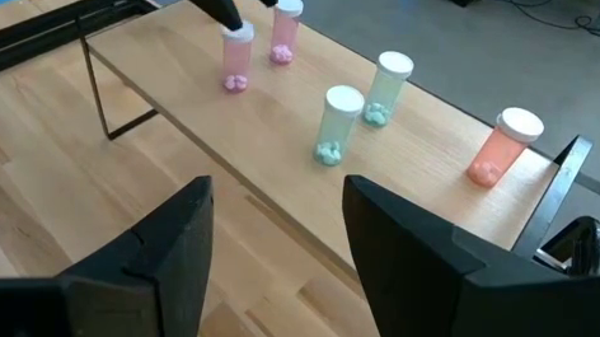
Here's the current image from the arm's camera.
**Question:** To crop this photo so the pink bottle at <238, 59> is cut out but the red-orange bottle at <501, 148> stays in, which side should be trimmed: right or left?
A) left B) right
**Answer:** A) left

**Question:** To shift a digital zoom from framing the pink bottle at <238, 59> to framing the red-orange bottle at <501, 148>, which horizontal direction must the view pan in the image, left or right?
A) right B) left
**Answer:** A) right

